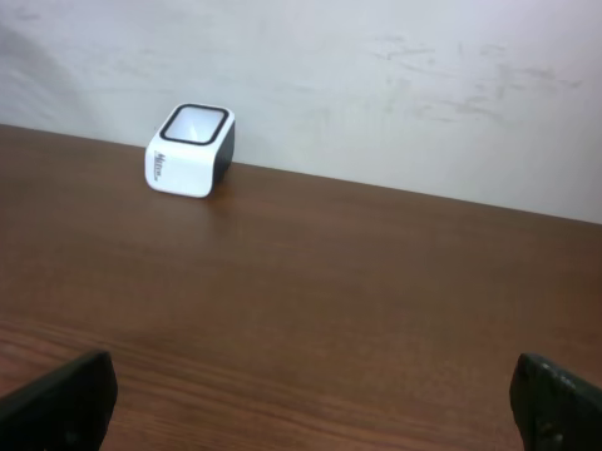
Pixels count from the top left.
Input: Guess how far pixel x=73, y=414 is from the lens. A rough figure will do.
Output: Judging by eye, pixel x=73, y=414 is 8 centimetres from the camera.
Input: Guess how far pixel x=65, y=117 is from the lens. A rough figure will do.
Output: Judging by eye, pixel x=65, y=117 is 67 centimetres from the camera.
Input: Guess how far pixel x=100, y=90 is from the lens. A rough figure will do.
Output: Judging by eye, pixel x=100, y=90 is 64 centimetres from the camera.
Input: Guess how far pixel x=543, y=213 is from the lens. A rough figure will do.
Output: Judging by eye, pixel x=543, y=213 is 60 centimetres from the camera.
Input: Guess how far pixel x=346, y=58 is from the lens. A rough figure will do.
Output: Judging by eye, pixel x=346, y=58 is 55 centimetres from the camera.
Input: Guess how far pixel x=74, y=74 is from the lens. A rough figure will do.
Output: Judging by eye, pixel x=74, y=74 is 64 centimetres from the camera.
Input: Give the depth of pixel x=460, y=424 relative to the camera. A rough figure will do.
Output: Judging by eye, pixel x=460, y=424 is 28 centimetres from the camera.
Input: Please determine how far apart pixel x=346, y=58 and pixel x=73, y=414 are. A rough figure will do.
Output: As the crow flies, pixel x=346, y=58 to pixel x=73, y=414 is 55 centimetres.
